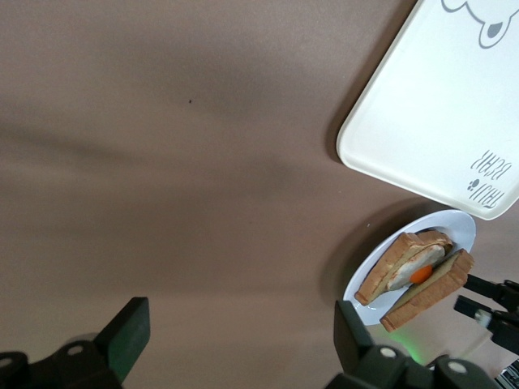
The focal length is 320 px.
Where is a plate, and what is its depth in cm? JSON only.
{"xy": [455, 223], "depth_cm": 41.5}
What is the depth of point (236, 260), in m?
0.343
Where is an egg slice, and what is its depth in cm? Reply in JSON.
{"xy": [431, 255], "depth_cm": 40.3}
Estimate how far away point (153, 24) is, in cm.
19.8
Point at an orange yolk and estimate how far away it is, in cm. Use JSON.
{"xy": [418, 277], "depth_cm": 41.5}
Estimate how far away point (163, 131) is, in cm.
23.7
